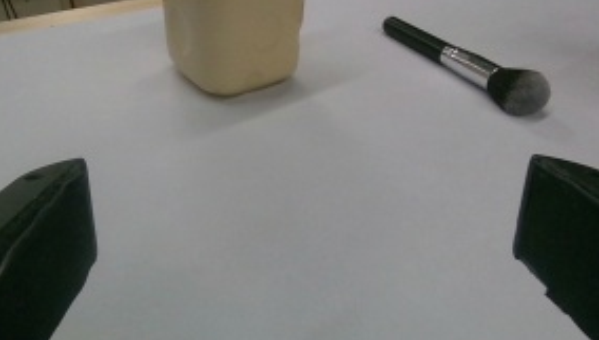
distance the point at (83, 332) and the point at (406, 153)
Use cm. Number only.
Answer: 19.9
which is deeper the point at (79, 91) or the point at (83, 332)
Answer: point at (79, 91)
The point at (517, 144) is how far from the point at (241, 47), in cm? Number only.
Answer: 18.7
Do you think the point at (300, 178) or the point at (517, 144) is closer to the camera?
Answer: point at (300, 178)
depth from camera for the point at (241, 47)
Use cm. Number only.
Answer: 29.3
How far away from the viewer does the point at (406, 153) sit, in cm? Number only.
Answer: 28.5
